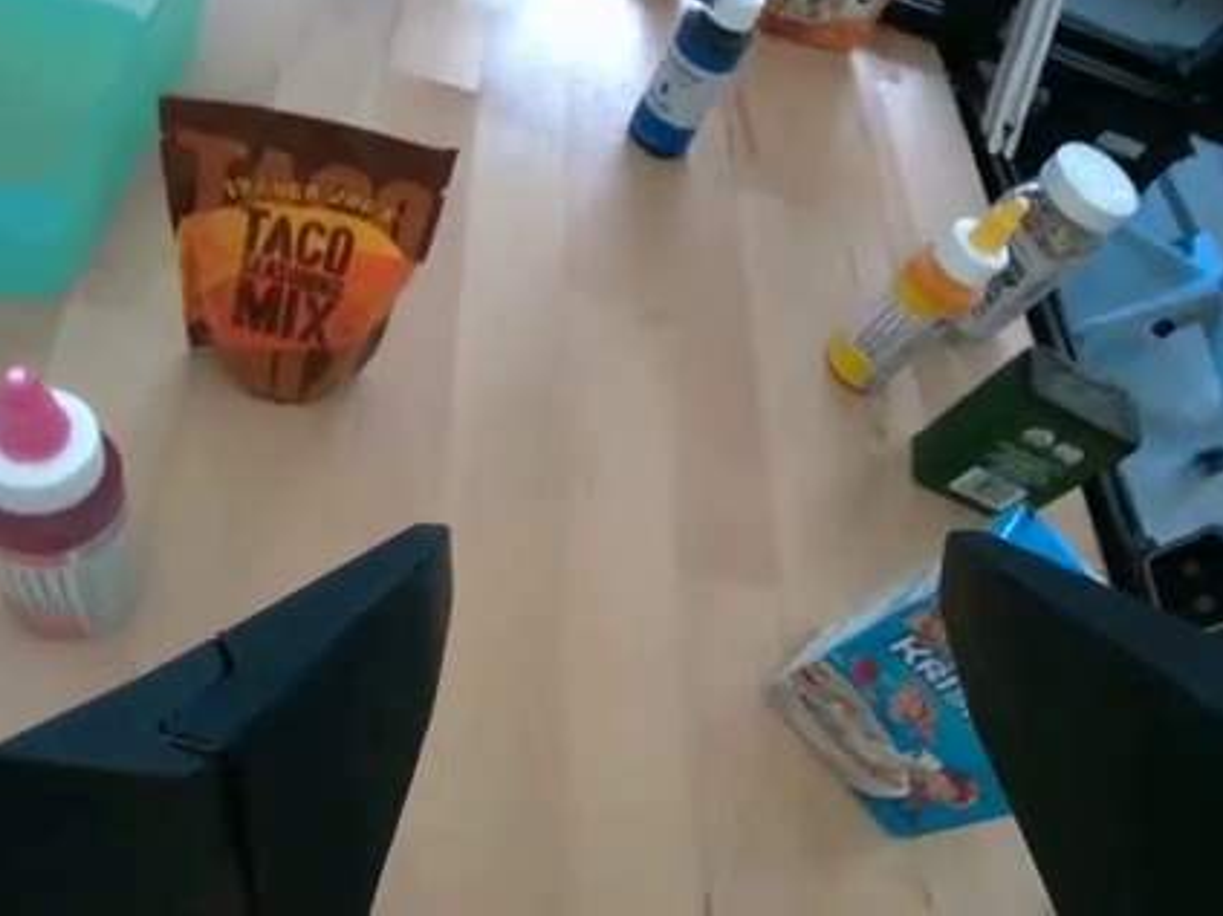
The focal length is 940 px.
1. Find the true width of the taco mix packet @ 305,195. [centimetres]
7.1cm
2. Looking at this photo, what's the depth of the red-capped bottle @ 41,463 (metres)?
About 0.210m.
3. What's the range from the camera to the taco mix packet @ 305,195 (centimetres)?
Approximately 27.3cm.
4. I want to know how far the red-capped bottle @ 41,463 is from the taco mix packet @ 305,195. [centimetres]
Straight line: 10.6cm.
